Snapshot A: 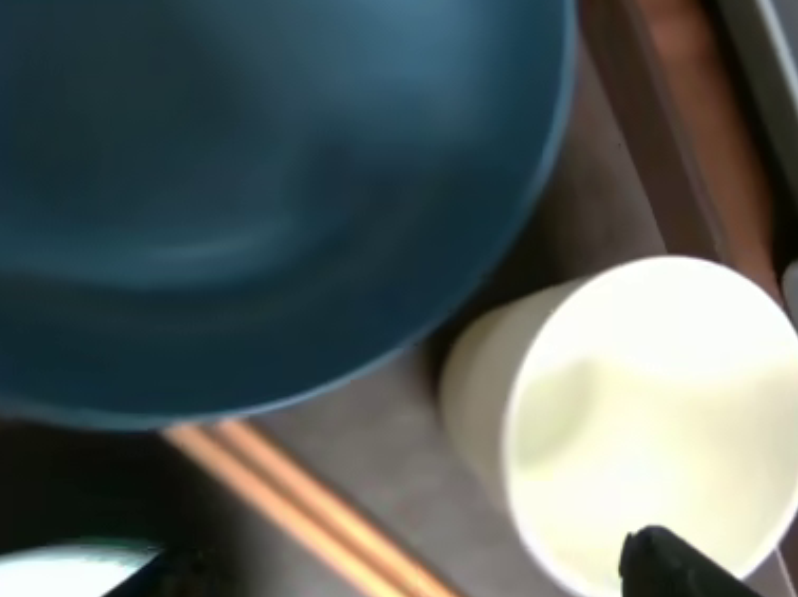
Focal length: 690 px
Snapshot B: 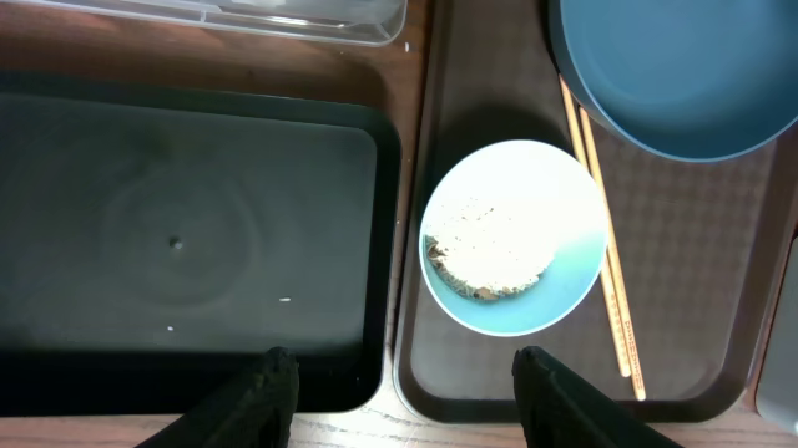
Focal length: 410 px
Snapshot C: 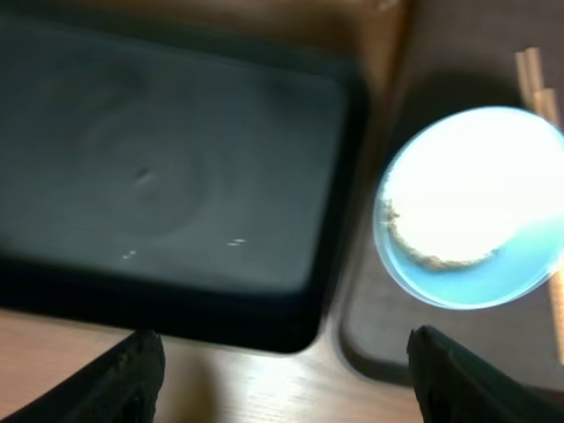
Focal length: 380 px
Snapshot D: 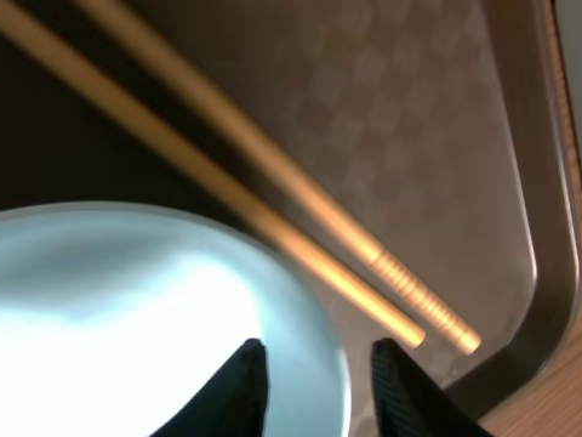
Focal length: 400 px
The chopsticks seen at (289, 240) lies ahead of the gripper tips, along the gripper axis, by 5 cm.
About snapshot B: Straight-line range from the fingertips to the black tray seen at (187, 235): 21 cm.
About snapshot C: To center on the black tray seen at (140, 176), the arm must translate left.
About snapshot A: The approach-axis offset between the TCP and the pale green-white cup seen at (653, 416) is 9 cm.
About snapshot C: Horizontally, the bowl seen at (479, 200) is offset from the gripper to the right.
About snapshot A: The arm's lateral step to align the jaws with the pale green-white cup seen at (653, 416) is 6 cm to the right.
